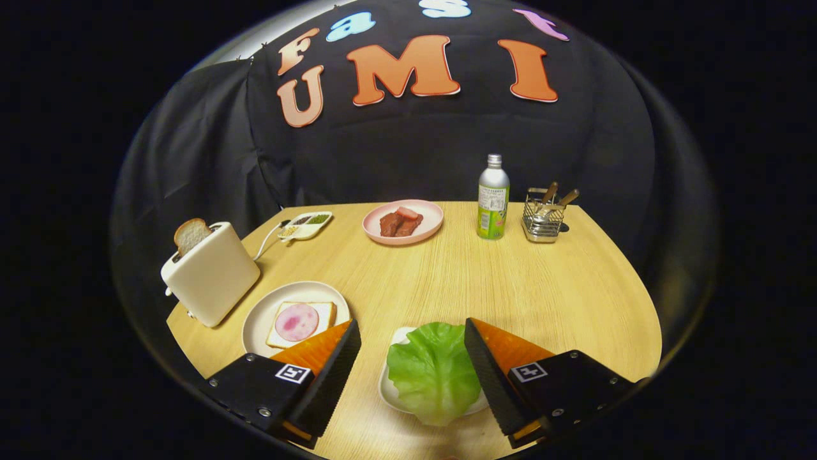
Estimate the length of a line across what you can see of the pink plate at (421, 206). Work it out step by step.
Actual span ≈ 20.2 cm
Opposite edges: (363, 227), (442, 217)
Apparent span = sqrt((442 - 363)^2 + (227 - 217)^2) = 80 px
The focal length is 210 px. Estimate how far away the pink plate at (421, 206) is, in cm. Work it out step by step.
Depth = focal length * actual span / apparent span = 210 * 20.2 / 80 = 53.0 cm
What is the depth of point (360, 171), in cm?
77.1
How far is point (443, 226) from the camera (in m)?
0.497
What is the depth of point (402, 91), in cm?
50.6
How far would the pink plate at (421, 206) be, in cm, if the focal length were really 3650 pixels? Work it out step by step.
Depth = focal length * actual span / apparent span = 3650 * 20.2 / 80 = 921.6 cm
